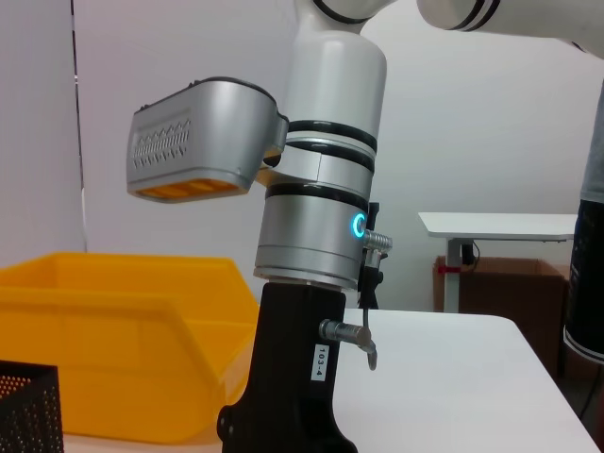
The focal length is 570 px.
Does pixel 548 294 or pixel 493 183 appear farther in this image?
pixel 493 183

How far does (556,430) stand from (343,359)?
0.700 ft

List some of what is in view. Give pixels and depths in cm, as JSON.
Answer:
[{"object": "pen holder", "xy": [29, 406], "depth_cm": 27.8}]

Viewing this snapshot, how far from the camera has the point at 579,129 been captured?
8.255 ft

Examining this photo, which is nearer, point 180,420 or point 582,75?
point 180,420

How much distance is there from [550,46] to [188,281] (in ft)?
7.99

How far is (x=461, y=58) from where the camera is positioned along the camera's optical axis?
2528 mm

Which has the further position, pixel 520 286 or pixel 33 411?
pixel 520 286

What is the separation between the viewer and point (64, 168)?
77.6cm

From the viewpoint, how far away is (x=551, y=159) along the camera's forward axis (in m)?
2.54

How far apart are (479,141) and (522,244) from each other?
50.4 centimetres

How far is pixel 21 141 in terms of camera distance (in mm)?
687

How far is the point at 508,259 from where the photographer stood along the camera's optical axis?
8.273 ft

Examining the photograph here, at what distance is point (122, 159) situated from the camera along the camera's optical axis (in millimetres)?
812

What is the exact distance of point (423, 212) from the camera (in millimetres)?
2425

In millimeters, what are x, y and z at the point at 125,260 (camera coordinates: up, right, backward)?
(-29, -158, -538)

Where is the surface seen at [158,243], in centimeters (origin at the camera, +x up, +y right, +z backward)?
(-2.0, -19.7, -82.6)

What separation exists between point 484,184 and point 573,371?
0.86 m
